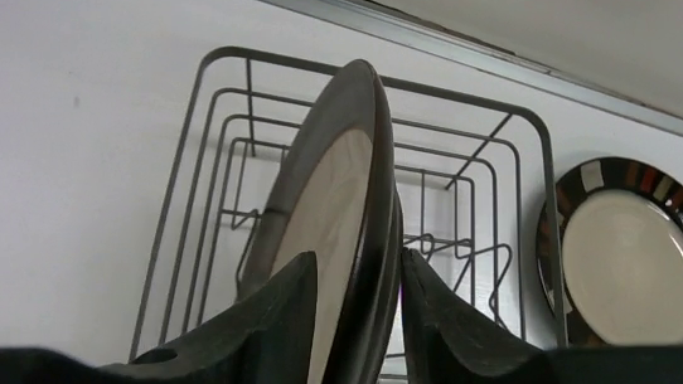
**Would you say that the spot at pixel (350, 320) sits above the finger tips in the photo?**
No

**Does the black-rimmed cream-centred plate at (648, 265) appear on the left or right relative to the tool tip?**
Right

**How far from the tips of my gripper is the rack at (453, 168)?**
33.0 cm

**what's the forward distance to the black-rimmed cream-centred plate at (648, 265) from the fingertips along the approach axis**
17.3 cm

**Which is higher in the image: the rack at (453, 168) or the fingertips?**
The rack at (453, 168)

